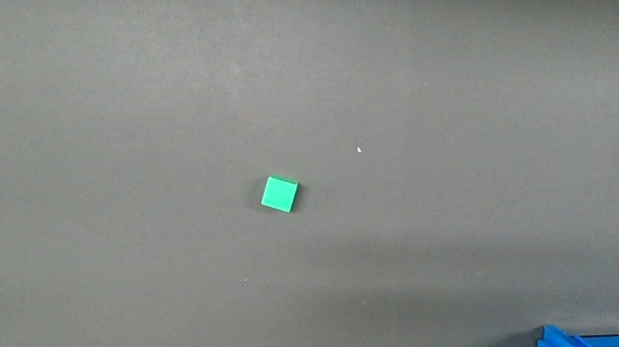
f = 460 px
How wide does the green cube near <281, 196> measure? 4.0 cm
